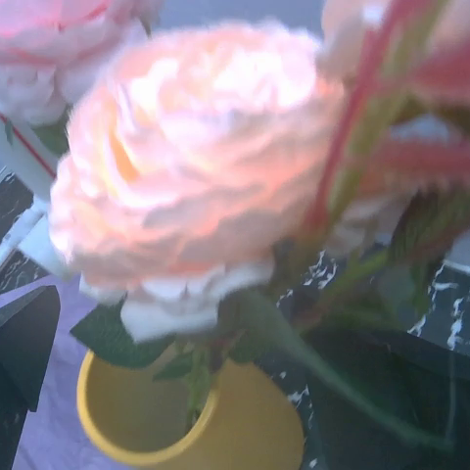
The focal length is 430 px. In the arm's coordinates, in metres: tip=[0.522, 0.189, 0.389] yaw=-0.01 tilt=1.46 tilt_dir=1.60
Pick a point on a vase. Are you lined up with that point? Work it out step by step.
Vase: pixel (244, 436)
Spot straight below the gripper: (228, 372)
Gap right in the picture: about -0.002 m
Gap up in the picture: about -0.027 m
Picture right, in the arm's axes = (cos(yaw), sin(yaw)) = (cos(-0.01), sin(-0.01)) = (1.000, -0.010)
Picture up, in the arm's axes = (-sin(yaw), cos(yaw)) = (0.010, 1.000)
Move = gap right * picture right + gap up * picture up = -0.002 * (1.000, -0.010) + (-0.027) * (0.010, 1.000) = (-0.002, -0.027) m
Goal = tip + move = (0.522, 0.189) + (-0.002, -0.027) = (0.520, 0.162) m
Length of the move = sqrt((-0.002)^2 + (-0.027)^2) = 0.027 m
Lined up (within 0.02 m)? 0.027 >= 0.02, so no
